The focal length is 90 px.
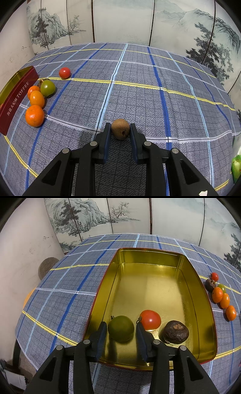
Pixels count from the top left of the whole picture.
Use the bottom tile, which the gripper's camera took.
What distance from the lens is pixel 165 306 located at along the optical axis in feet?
0.514

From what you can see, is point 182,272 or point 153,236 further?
point 153,236

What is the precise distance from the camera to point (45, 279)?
0.273m

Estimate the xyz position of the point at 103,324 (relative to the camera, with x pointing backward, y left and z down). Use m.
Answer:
(-0.105, 0.020, 0.029)

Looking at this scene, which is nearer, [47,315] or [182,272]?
[47,315]

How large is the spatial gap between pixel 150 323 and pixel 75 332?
12.9 cm

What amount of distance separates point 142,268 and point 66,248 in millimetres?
1592

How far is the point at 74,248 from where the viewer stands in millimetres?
407

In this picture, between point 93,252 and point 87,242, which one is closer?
point 93,252

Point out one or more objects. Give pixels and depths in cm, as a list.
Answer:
- red tomato (150,319): 11.8 cm
- green tomato (120,328): 10.9 cm
- tin (150,256): 21.1 cm

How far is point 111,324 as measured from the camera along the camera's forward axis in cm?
11.3

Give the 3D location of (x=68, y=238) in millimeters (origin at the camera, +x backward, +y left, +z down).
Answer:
(-1014, 803, -952)

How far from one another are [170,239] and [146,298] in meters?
0.437

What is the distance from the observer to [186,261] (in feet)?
0.561

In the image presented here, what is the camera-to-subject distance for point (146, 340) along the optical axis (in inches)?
2.94

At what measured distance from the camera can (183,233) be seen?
51.8cm

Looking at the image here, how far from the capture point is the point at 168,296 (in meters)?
0.168

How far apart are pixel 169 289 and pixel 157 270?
0.064 m
